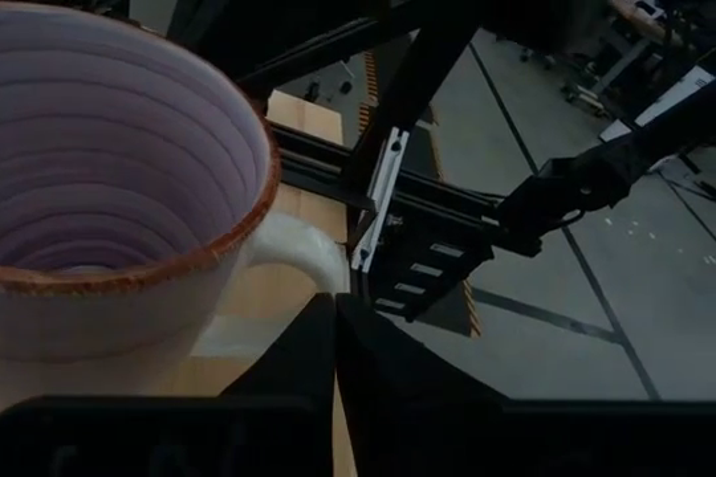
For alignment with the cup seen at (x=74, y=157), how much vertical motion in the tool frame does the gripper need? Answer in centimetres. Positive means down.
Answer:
-3.4
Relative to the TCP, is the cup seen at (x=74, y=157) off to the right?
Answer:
no
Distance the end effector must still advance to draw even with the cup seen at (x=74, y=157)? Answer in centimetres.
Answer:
4.1
